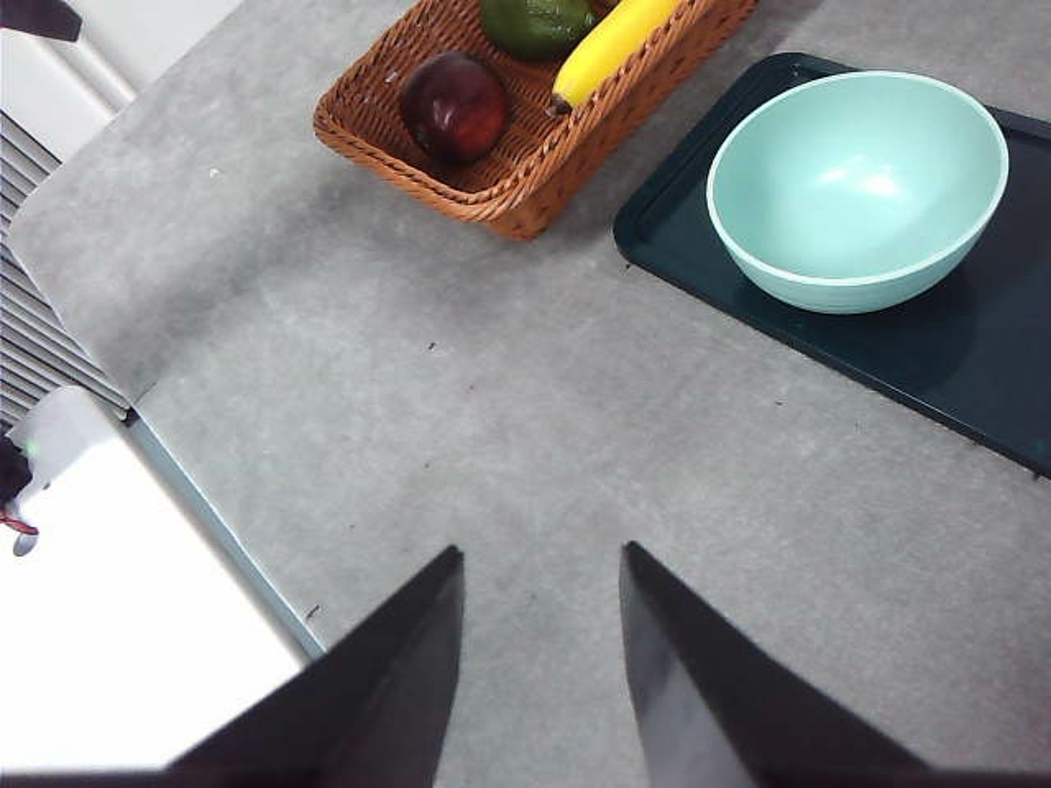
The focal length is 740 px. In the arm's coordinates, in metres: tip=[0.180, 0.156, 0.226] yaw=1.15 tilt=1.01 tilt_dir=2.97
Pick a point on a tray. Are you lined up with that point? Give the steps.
Tray: pixel (961, 353)
Spot straight below the gripper: (731, 753)
Offset right in the image ~ 0.119 m
Offset up in the image ~ 0.151 m
Image right, in the arm's axes = (cos(yaw), sin(yaw)) = (cos(1.15), sin(1.15)) = (0.408, 0.913)
Image up, in the arm's axes = (-sin(yaw), cos(yaw)) = (-0.913, 0.408)
Move = offset right * image right + offset up * image up = 0.119 * (0.408, 0.913) + 0.151 * (-0.913, 0.408) = (-0.089, 0.170) m
New position = tip + move = (0.180, 0.156) + (-0.089, 0.170) = (0.091, 0.326) m
Length of the move = sqrt((-0.089)**2 + 0.170**2) = 0.192 m
Lined up (within 0.02 m)? 0.192 >= 0.02, so no
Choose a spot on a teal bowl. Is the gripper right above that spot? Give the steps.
Teal bowl: pixel (859, 184)
Spot straight below the gripper: (731, 753)
Offset right in the image ~ 0.100 m
Offset up in the image ~ 0.251 m
Image right, in the arm's axes = (cos(yaw), sin(yaw)) = (cos(1.15), sin(1.15)) = (0.408, 0.913)
Image up, in the arm's axes = (-sin(yaw), cos(yaw)) = (-0.913, 0.408)
Move = offset right * image right + offset up * image up = 0.100 * (0.408, 0.913) + 0.251 * (-0.913, 0.408) = (-0.188, 0.194) m
New position = tip + move = (0.180, 0.156) + (-0.188, 0.194) = (-0.008, 0.350) m
Length of the move = sqrt((-0.188)**2 + 0.194**2) = 0.270 m
Lined up (within 0.02 m)? 0.270 >= 0.02, so no
